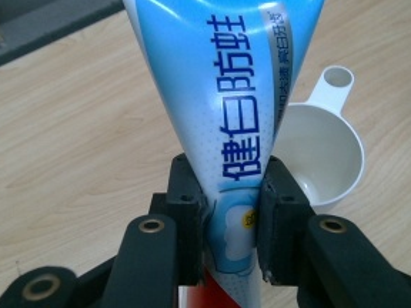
(1) Determine the distance from the white cup located at x=322, y=150 to point x=146, y=238.
(A) 105 mm (B) 198 mm (C) 55 mm
Solution: B
(2) camera to the white cup located at x=322, y=150 distance pls
(A) 235 mm (B) 443 mm
Solution: A
(3) How much farther off is point x=394, y=140 than point x=146, y=238?
(A) 246 mm (B) 510 mm
Solution: A
(4) Less than 100 mm from the camera: is that where point x=207, y=180 is?
(A) No (B) Yes
Solution: B
(5) From the camera, how far is point x=336, y=168?
(A) 230 mm (B) 444 mm
Solution: A
(6) Out of point x=263, y=185 and point x=55, y=251, which is closer in?
(A) point x=55, y=251 (B) point x=263, y=185
Solution: B
